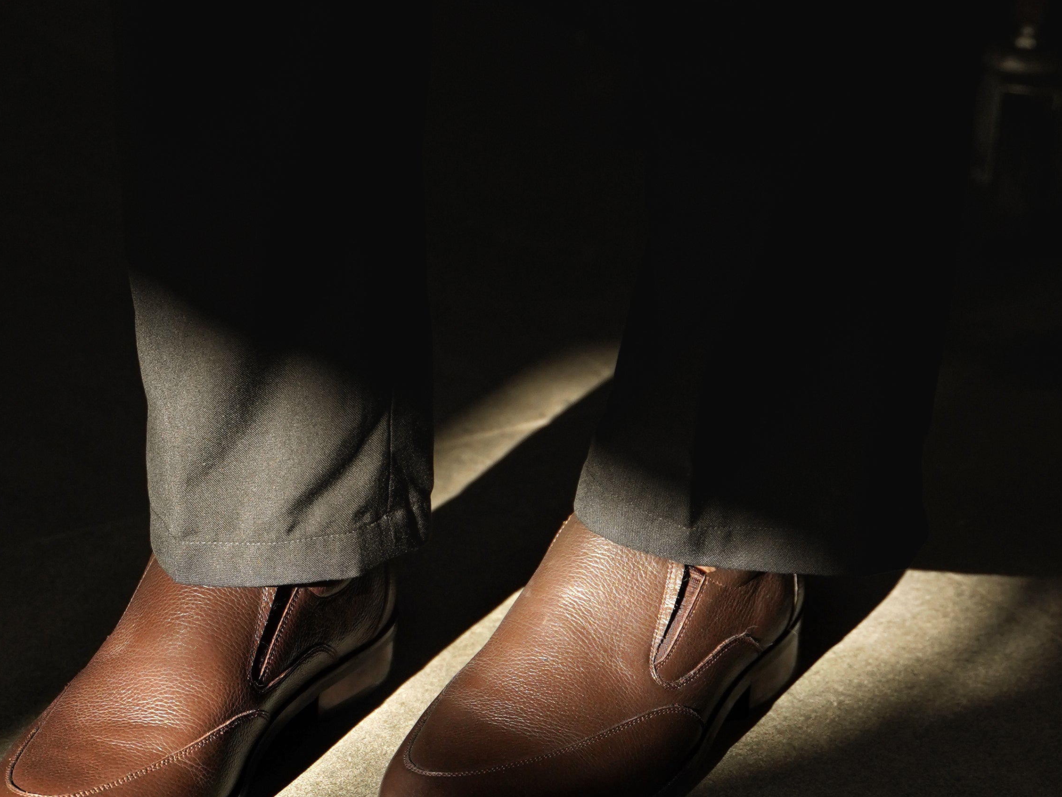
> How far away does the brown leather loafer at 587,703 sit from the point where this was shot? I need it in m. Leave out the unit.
1.40
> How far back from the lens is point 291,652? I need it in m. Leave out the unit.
1.41
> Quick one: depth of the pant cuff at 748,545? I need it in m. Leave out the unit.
1.41
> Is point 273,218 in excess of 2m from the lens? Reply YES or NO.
NO
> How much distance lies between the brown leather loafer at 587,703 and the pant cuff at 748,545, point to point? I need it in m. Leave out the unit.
0.11
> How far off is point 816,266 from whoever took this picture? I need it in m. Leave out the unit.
1.35
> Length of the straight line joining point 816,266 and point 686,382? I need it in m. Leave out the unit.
0.09
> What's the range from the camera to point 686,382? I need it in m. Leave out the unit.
1.37
